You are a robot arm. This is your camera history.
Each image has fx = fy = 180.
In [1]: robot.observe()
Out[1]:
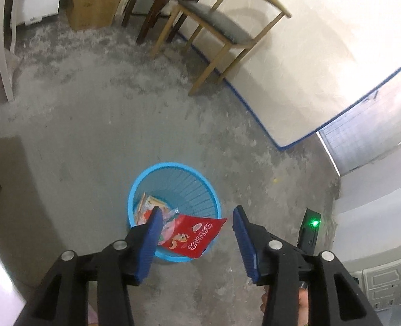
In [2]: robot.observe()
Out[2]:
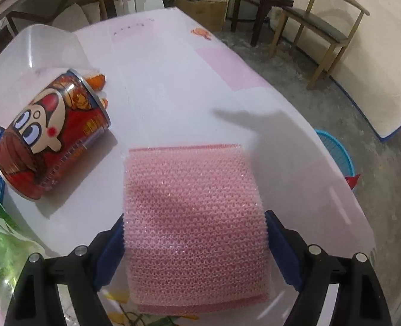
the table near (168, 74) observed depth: 7 in
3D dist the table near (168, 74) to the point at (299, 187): 7 in
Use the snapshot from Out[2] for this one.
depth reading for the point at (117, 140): 6 in
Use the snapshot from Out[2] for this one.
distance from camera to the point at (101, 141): 6 in
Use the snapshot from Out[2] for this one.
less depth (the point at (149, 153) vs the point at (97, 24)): The point at (149, 153)
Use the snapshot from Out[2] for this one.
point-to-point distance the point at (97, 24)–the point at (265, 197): 19 in
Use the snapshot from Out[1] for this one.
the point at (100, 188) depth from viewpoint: 22 in
